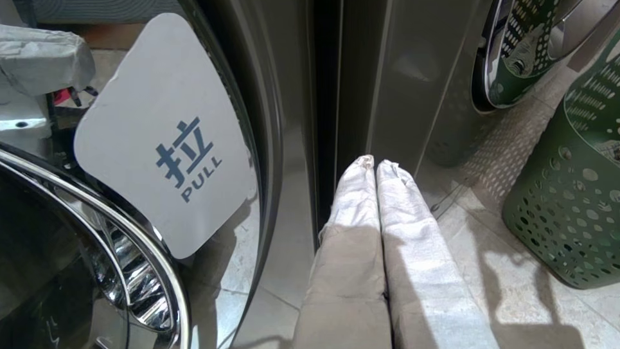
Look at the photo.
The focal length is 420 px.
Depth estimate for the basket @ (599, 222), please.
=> 535 mm.
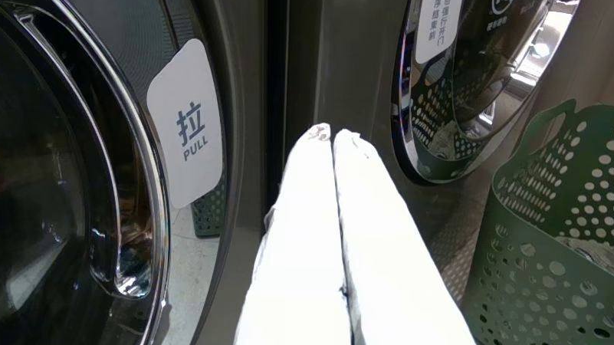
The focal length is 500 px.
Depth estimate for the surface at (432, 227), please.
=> 731 mm.
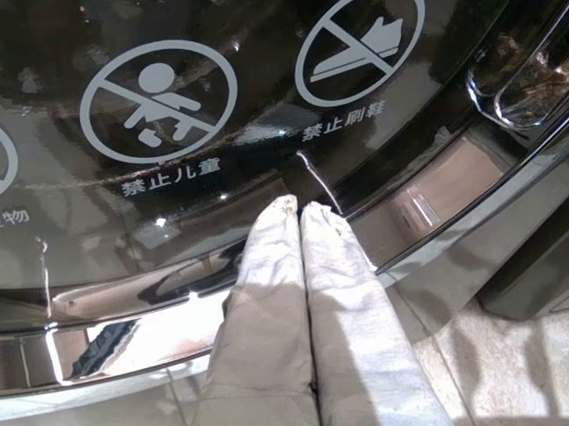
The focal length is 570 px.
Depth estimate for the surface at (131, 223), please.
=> 239 mm.
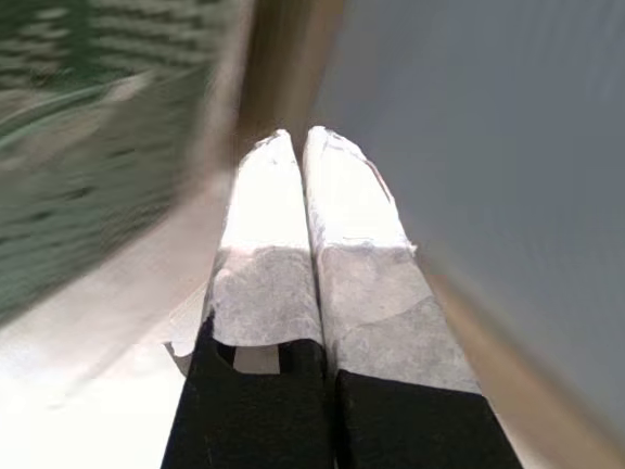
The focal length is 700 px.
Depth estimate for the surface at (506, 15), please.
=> 421 mm.
